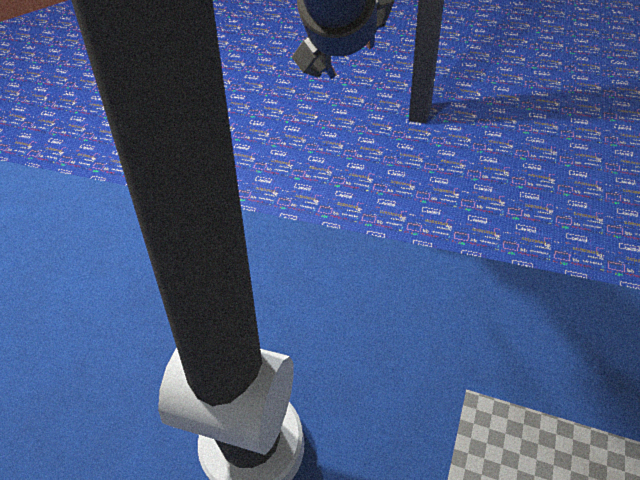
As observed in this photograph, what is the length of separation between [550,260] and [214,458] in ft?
4.456

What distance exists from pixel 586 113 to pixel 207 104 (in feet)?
7.088

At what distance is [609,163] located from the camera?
189.6cm

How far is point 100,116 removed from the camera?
7.446 feet

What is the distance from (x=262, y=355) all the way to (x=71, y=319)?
0.395 m

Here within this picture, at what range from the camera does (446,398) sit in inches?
24.93

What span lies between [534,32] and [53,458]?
2616 mm

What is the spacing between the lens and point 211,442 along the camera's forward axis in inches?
22.86

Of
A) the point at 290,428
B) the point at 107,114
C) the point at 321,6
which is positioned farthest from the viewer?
the point at 290,428

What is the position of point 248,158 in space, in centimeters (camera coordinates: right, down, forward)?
(-27.5, -31.3, 203.2)

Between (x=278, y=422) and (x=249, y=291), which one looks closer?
(x=249, y=291)

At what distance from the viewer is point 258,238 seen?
0.816 metres

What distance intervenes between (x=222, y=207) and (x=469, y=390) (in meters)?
0.440

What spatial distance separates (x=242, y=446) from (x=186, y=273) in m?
0.195

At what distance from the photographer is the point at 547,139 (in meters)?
2.000

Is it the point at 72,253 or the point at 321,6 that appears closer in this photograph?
the point at 321,6

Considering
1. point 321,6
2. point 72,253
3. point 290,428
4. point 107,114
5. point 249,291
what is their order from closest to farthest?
point 107,114 < point 249,291 < point 321,6 < point 290,428 < point 72,253

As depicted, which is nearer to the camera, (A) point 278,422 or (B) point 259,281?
(A) point 278,422

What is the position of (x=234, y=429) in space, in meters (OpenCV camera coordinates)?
(-0.073, 0.161, 0.449)

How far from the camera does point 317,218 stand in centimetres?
180.7

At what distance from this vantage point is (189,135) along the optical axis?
286mm

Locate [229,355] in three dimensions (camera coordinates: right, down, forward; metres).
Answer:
(-0.070, 0.090, 0.411)

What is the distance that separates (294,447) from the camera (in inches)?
22.51
